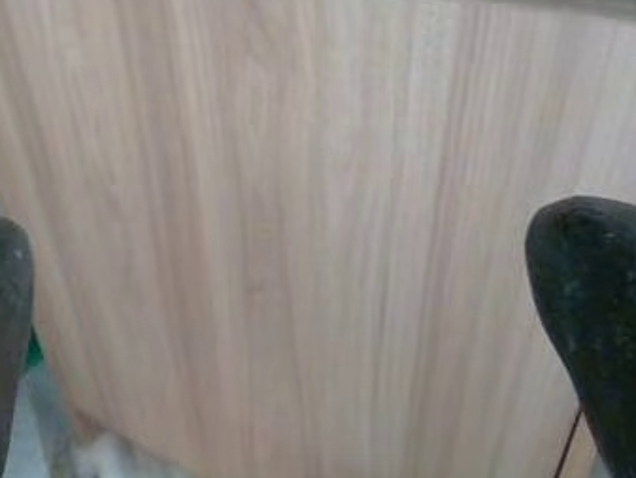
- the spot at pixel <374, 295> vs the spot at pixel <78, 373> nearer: spot at pixel <374, 295>
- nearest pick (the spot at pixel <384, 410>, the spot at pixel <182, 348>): spot at pixel <384, 410>
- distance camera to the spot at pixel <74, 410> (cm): 95.3
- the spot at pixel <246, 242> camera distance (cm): 56.8
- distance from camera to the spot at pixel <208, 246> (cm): 59.4
